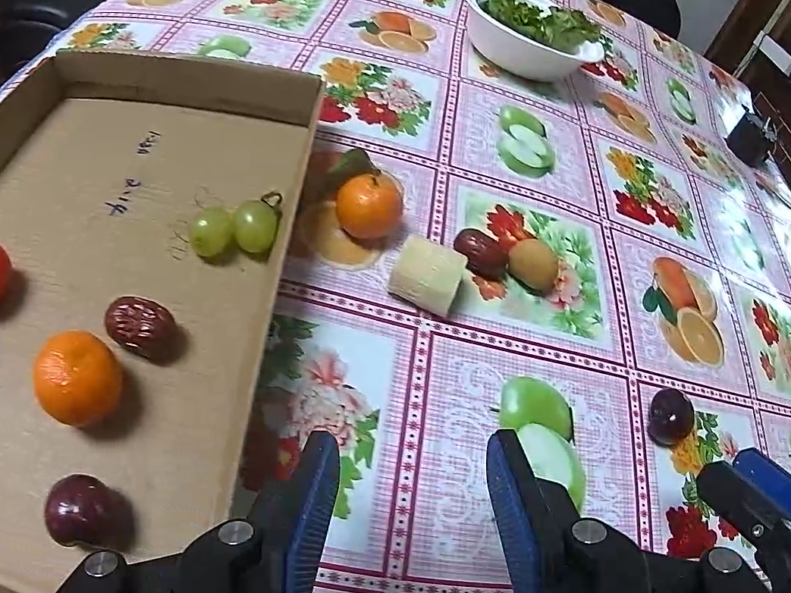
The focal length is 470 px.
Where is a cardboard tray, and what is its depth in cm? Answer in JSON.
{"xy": [40, 179], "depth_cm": 19.9}
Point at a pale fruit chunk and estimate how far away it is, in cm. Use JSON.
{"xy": [428, 271], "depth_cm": 21.2}
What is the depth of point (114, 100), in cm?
24.5
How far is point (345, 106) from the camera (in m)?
0.30
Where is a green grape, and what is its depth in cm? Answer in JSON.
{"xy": [213, 230], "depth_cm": 19.7}
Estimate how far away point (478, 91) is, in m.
0.35
